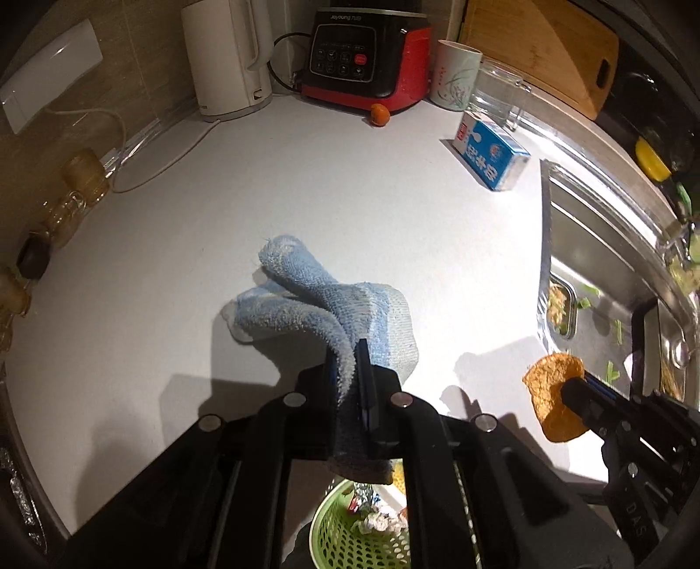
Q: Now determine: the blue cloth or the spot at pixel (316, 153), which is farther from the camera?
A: The spot at pixel (316, 153)
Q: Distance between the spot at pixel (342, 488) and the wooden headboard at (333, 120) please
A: I don't see any wooden headboard in this image.
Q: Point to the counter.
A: (306, 184)
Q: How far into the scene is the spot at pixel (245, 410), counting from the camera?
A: Around 17.8 centimeters
